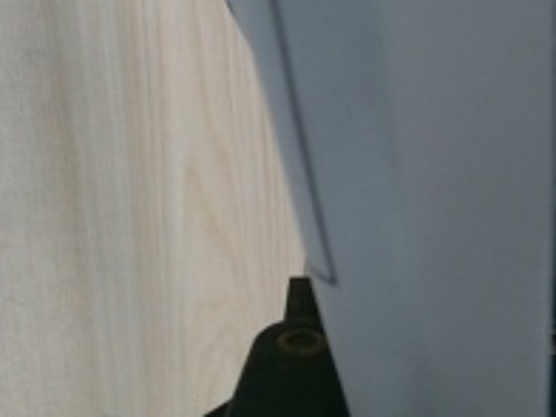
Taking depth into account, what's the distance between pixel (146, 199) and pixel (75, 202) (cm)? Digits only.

3.0

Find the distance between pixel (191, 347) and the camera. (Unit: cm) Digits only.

25.9

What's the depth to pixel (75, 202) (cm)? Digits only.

20.9

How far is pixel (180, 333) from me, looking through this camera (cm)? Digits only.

25.3

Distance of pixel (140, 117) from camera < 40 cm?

Yes.

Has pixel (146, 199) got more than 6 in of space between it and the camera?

Yes.

